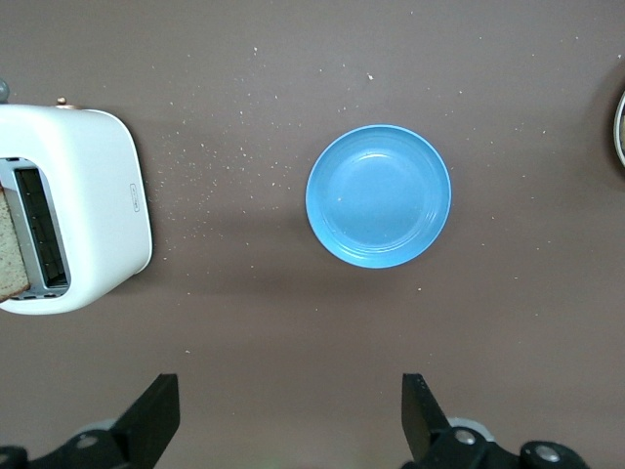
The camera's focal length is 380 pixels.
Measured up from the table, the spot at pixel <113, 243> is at 11 centimeters.
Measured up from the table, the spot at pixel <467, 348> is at 0 centimeters.
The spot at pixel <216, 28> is 0 centimeters above the table.
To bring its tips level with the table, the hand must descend 40 centimeters.
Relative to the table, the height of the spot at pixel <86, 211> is 15 centimeters.
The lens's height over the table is 54 centimeters.
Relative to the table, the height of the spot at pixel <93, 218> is 14 centimeters.
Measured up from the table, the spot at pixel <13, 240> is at 17 centimeters.
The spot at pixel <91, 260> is 15 centimeters above the table.
